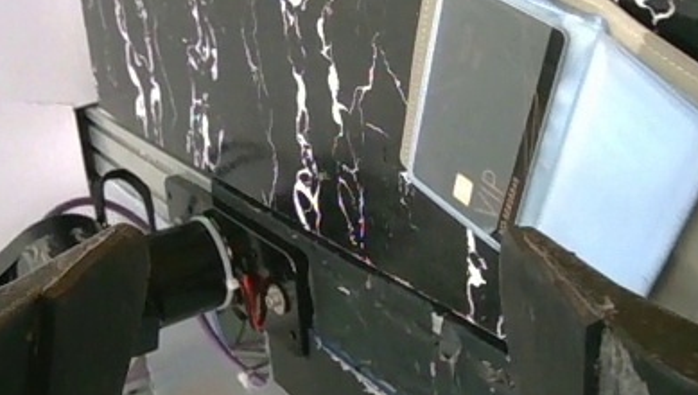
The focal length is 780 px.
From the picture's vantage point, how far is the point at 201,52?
19.51 inches

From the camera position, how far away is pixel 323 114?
390mm

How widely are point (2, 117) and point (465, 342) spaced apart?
0.55m

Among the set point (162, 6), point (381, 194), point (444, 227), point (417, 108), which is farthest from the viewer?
point (162, 6)

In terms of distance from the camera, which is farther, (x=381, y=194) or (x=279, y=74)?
(x=279, y=74)

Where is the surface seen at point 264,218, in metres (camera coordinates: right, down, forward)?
(-0.053, 0.012, 0.489)

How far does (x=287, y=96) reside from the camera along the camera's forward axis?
41.6 centimetres

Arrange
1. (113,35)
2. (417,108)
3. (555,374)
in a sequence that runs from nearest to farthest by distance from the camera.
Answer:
(555,374) → (417,108) → (113,35)

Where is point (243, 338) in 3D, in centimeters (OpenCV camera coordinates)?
(-7.5, 9.9, 56.0)

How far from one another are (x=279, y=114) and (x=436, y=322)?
0.483 feet

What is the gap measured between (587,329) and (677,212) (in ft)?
0.37

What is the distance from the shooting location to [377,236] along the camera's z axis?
379mm

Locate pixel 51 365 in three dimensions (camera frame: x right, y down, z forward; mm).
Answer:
(-39, 22, 104)

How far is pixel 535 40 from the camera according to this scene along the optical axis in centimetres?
24.3

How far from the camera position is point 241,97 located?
1.528 ft

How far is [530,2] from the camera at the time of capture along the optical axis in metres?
0.24

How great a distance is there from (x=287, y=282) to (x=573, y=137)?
260mm

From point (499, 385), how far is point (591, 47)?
16.2 centimetres

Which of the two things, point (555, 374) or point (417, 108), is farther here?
point (417, 108)

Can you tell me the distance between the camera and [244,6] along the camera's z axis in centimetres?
43.2

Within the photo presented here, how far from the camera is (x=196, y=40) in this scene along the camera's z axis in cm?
49.8

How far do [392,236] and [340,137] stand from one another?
2.20 inches

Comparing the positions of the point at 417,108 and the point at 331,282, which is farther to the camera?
the point at 331,282
